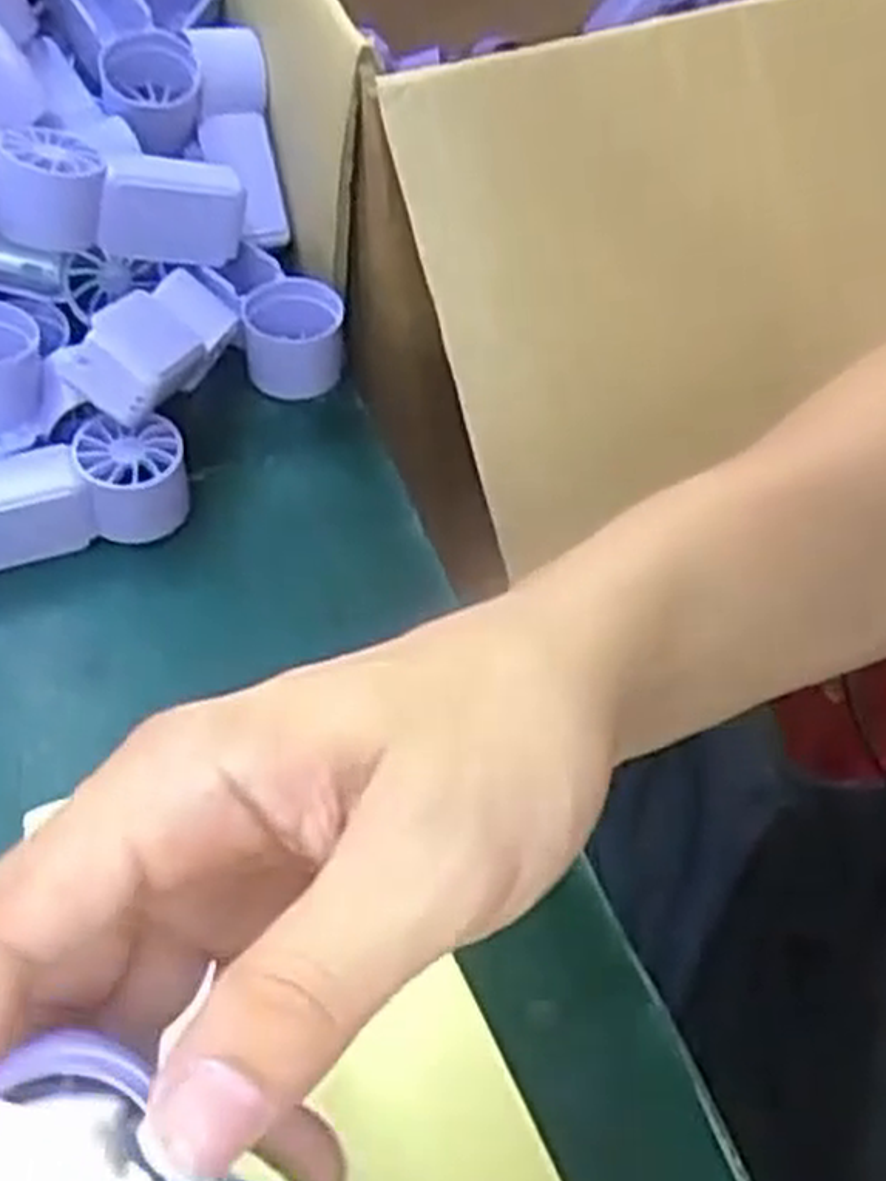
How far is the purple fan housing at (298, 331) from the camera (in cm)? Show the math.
Edge pixels: (292, 275), (292, 403)
True span ≈ 5.1 cm
Apparent span = 403 − 275 = 128 px
Focal length ≈ 1210 px
Depth = focal length × true span / apparent span = 1210 × 5.1 / 128 = 48.2 cm
